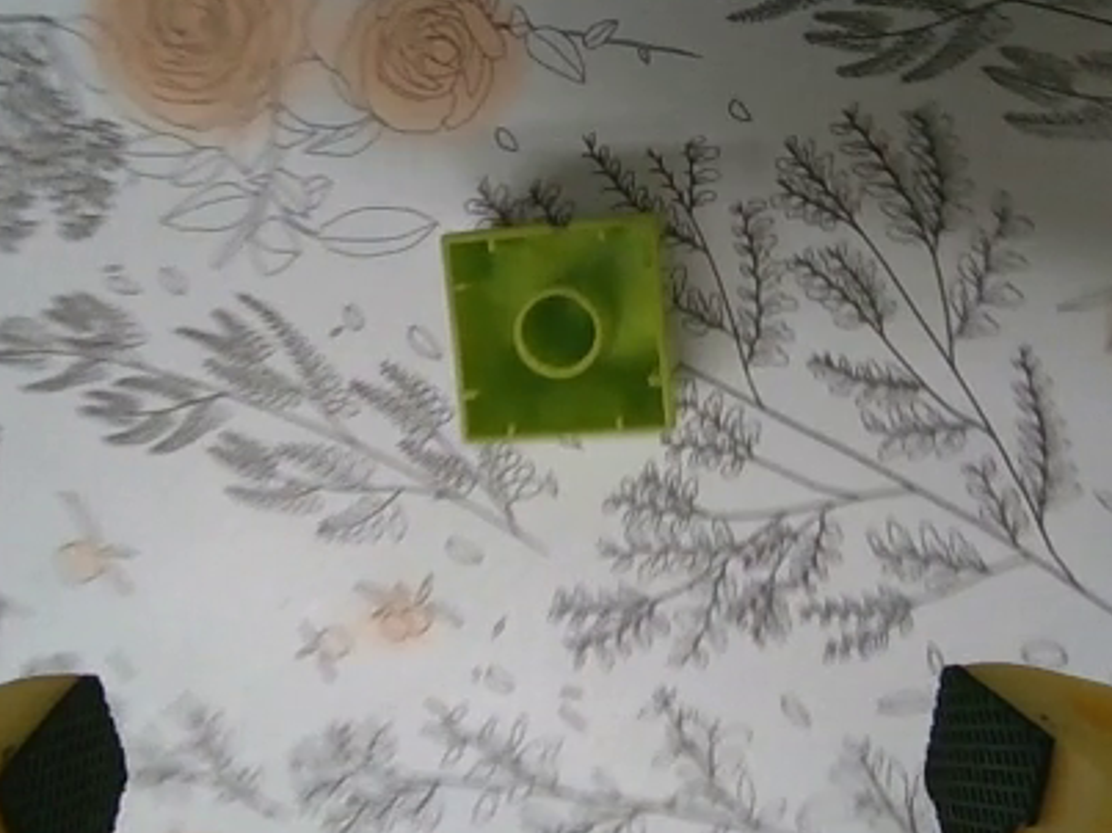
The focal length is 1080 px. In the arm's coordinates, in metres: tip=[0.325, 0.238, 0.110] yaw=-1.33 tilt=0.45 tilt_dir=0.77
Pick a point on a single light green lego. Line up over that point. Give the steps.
Single light green lego: at (561, 326)
Where the gripper would land: (645, 497)
Gap right in the image ≈ -0.010 m
Gap up in the image ≈ 0.030 m
Image right, in the arm's axes = (cos(yaw), sin(yaw)) = (cos(-1.33), sin(-1.33)) = (0.238, -0.971)
Image up, in the arm's axes = (-sin(yaw), cos(yaw)) = (0.971, 0.238)
Move = gap right × image right + gap up × image up = -0.010 × (0.238, -0.971) + 0.030 × (0.971, 0.238) = (0.027, 0.017) m
Goal = tip + move = (0.325, 0.238) + (0.027, 0.017) = (0.352, 0.255) m
Distance to move = √(0.027² + 0.017²) = 0.032 m
Lined up before the move (within 0.02 m)? 0.032 ≥ 0.02, so no
